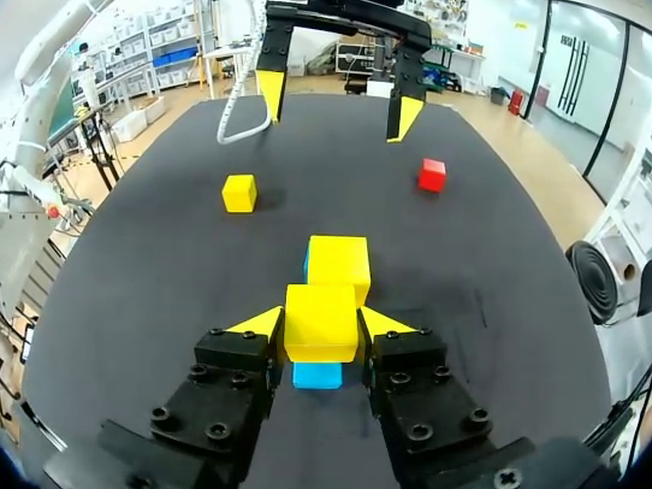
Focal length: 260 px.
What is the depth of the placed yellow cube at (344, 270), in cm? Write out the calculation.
True size ~ 3.0 cm
Opposite edges: (307, 269), (369, 272)
Size in pixels = sqrt((369 - 307)**2 + (272 - 269)**2) = 62 px
Depth = focal length * true size / size in pixels = 260 * 3.0 / 62 = 12.6 cm
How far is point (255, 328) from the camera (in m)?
0.081
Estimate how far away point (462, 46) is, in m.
3.205
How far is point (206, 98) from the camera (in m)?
2.882
